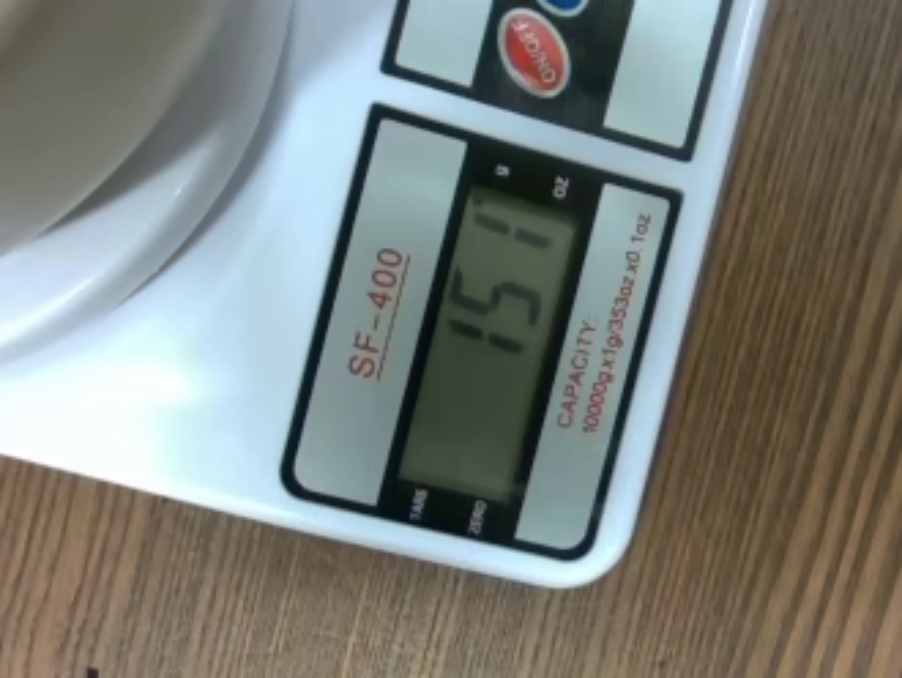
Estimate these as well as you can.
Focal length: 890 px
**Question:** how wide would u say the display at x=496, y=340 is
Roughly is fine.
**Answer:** 0.02 m

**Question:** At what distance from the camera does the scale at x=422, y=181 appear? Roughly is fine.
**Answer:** 0.15 m

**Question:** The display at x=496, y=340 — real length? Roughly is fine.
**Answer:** 0.05 m

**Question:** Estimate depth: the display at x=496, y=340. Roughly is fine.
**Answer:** 0.15 m

